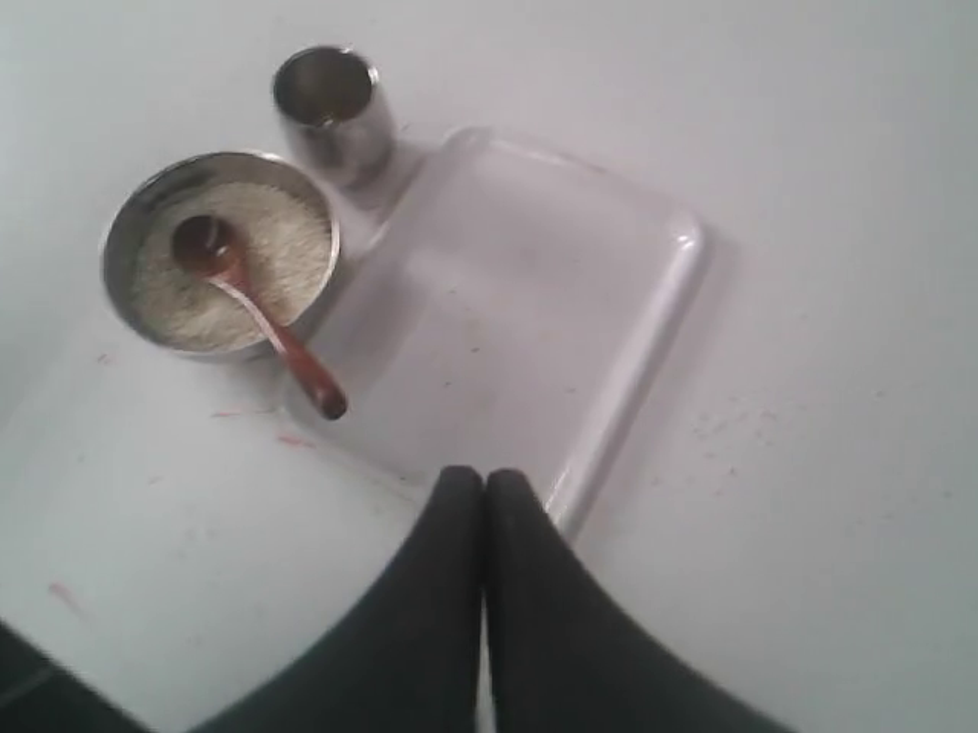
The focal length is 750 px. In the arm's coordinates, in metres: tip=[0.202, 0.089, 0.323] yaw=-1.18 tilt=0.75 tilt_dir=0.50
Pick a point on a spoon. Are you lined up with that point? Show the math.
Spoon: at (283, 344)
Where the gripper would land if lowered vertically: (528, 609)
Offset right in the image ≈ -0.136 m
Offset up in the image ≈ 0.137 m
Image right, in the arm's axes = (cos(yaw), sin(yaw)) = (cos(-1.18), sin(-1.18)) = (0.381, -0.925)
Image up, in the arm's axes = (-sin(yaw), cos(yaw)) = (0.925, 0.381)
Move = offset right * image right + offset up * image up = -0.136 * (0.381, -0.925) + 0.137 * (0.925, 0.381) = (0.075, 0.178) m
Goal = tip + move = (0.202, 0.089) + (0.075, 0.178) = (0.277, 0.267) m
Distance to move = sqrt(0.075^2 + 0.178^2) = 0.193 m
Lined up (within 0.02 m)? 0.193 >= 0.02, so no
